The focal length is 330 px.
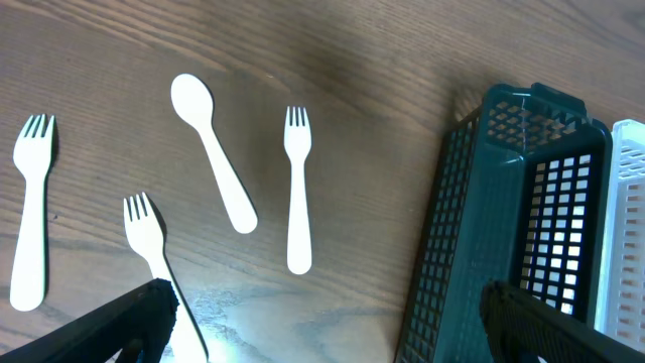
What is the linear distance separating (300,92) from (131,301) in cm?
27.5

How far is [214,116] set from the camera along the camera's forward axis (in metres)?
0.308

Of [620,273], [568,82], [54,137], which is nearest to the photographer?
[54,137]

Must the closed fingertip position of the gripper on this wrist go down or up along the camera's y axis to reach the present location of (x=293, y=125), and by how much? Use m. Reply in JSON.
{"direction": "up", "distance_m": 0.089}

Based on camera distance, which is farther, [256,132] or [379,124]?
[379,124]

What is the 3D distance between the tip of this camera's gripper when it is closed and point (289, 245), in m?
0.213

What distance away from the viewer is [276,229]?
30.4cm

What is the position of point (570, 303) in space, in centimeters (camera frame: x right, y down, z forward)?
(20.7, 10.2, 27.3)

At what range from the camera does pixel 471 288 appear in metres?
0.329

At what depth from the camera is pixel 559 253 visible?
29.5 cm

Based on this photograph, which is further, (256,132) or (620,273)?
(620,273)

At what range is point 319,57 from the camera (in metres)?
0.336

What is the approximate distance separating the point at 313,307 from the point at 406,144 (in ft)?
0.608

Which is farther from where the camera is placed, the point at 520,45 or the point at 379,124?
the point at 520,45

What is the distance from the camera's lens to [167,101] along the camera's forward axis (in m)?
0.302

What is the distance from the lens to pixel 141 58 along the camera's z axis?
30.3 cm

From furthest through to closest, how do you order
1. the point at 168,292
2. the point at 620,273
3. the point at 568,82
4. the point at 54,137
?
the point at 568,82, the point at 620,273, the point at 54,137, the point at 168,292

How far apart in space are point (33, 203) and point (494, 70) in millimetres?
473

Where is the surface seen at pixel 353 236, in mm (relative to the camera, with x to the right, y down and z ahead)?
(27, 52, 317)

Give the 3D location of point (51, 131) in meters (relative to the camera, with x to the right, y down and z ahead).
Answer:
(-0.233, -0.043, 0.275)

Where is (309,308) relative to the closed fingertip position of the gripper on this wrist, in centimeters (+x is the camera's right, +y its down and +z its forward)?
(-1.3, 8.2, 20.5)

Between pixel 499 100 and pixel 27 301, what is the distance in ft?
1.365

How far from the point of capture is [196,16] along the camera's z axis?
1.043 ft

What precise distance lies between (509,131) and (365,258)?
0.190 m

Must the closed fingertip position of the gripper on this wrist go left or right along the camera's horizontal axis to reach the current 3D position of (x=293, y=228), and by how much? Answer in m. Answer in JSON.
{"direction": "left", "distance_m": 0.029}

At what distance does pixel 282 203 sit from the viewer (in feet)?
1.012

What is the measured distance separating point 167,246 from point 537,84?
0.343 metres
